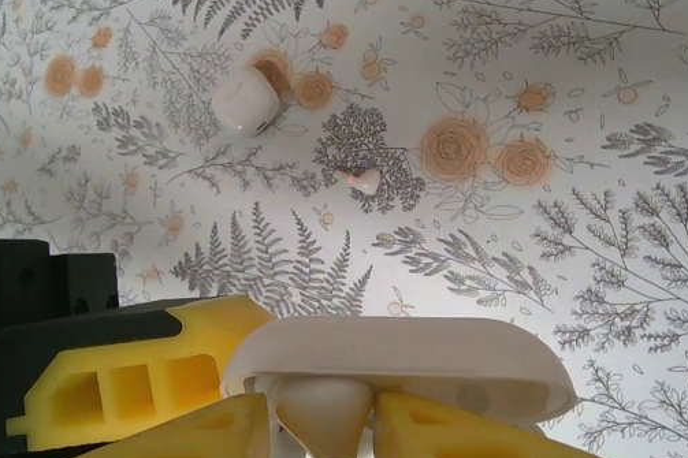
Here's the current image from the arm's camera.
(1) If x runs from the photo's left edge rightward, is the tiny white earbud at x=367, y=182's x minus the small white earbud at x=245, y=103's x negative?
[1] yes [2] no
Solution: [2] no
(2) Explaining to a person looking back at the camera: is the tiny white earbud at x=367, y=182 on their left or right relative to the small white earbud at x=245, y=103?
[1] left [2] right
Solution: [1] left
(3) Reading the picture as a north-up map, is the tiny white earbud at x=367, y=182 further north than the small white earbud at x=245, y=103?
[1] yes [2] no
Solution: [2] no
